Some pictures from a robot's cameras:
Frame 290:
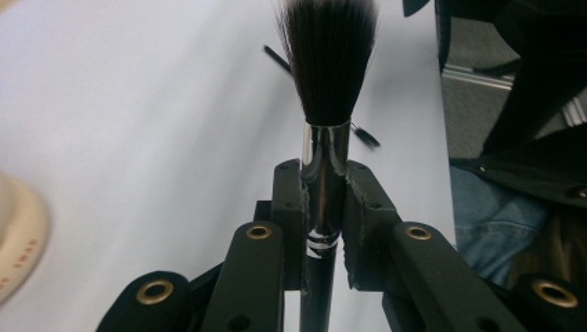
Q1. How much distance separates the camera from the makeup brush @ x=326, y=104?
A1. 7.9 centimeters.

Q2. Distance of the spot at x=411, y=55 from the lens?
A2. 33.6 centimeters.

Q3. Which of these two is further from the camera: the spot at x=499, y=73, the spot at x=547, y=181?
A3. The spot at x=499, y=73.

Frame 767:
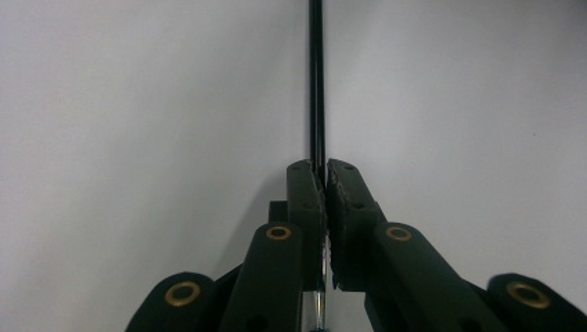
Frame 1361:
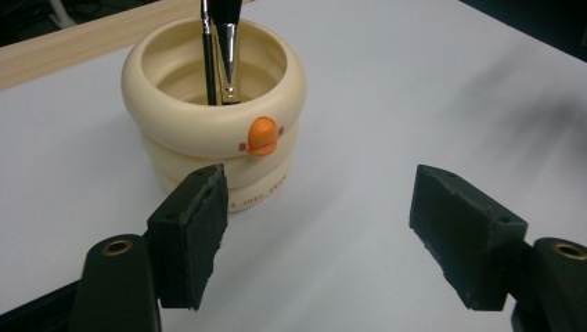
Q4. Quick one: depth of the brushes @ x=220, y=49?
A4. 18.0 centimeters.

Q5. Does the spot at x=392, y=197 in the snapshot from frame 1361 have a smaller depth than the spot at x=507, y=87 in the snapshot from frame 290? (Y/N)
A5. Y.

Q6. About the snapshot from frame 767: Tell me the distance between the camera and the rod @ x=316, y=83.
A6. 12.3 centimeters.

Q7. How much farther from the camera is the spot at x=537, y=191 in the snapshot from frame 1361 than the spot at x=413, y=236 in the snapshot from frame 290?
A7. 20.4 centimeters.

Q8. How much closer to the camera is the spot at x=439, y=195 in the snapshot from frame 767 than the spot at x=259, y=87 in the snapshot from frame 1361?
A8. 10.5 centimeters.

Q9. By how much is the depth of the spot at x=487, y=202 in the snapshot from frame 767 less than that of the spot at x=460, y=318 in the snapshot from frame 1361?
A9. 8.8 centimeters.

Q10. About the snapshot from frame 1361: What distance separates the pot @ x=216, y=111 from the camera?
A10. 14.3 centimeters.

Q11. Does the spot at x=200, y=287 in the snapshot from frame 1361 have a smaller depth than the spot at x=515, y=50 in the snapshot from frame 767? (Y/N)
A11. Y.

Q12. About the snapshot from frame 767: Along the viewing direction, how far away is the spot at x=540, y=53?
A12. 13.0 centimeters.

